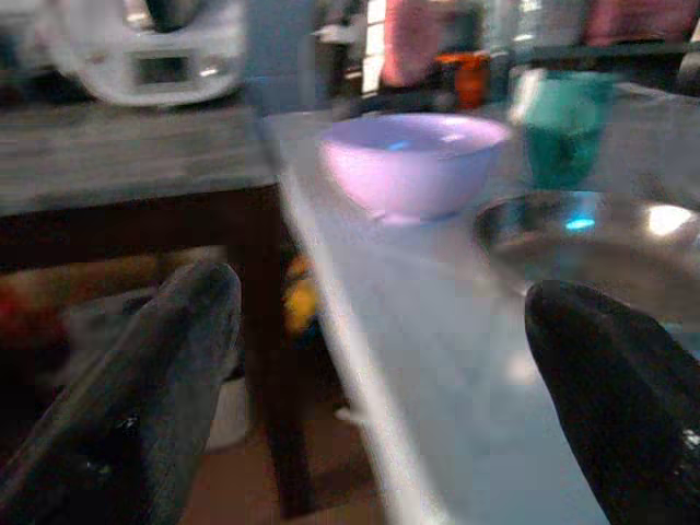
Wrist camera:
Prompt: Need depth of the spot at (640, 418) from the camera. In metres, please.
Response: 0.063 m

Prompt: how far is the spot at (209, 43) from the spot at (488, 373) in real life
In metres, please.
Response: 0.805 m

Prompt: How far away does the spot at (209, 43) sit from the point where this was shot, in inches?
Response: 31.2 in

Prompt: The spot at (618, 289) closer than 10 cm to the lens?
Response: no

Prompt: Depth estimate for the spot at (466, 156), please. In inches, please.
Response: 11.3 in

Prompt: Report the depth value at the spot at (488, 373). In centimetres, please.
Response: 20.3 cm

